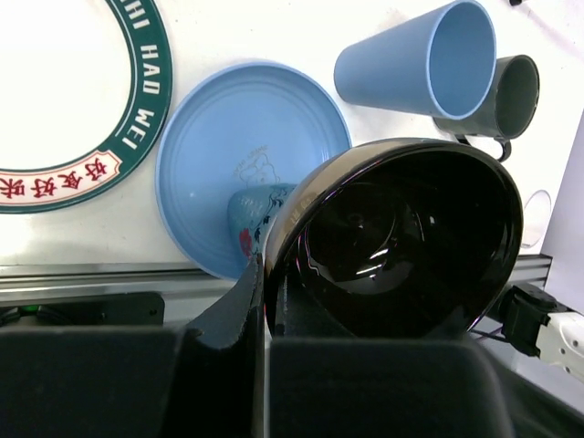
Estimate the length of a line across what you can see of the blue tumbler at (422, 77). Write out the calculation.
Real span ≈ 8.1 cm
Endpoints: (401, 24), (438, 116)
Span in pixels = √((438 - 401)² + (116 - 24)²) = 99 px
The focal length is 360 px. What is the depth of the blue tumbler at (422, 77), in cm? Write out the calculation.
Distance from the camera = focal length × real span / span in pixels = 360 × 8.1 / 99 = 29.5 cm
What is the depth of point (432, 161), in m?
0.149
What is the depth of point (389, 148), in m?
0.119
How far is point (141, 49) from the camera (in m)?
0.260
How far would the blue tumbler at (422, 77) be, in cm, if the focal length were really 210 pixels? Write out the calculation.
Distance from the camera = focal length × real span / span in pixels = 210 × 8.1 / 99 = 17.2 cm
